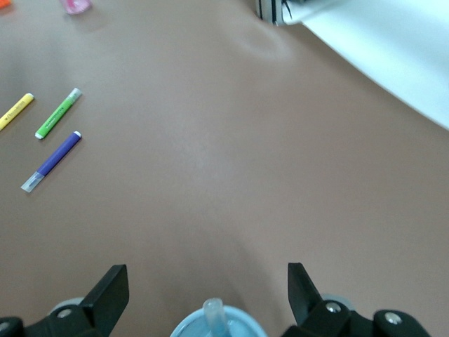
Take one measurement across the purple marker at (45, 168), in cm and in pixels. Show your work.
Real size ≈ 13.1 cm
Edge pixels: (25, 190), (79, 132)
Size in the image = √((79 − 25)² + (190 − 132)²) = 79 px
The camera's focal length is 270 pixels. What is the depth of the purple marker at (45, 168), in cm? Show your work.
Distance = focal length × real size / size in the image = 270 × 13.1 / 79 = 44.8 cm
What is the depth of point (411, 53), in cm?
45.3
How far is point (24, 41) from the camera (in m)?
0.77
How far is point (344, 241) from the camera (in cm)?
31.7
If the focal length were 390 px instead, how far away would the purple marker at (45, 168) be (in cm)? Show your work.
Distance = focal length × real size / size in the image = 390 × 13.1 / 79 = 64.7 cm
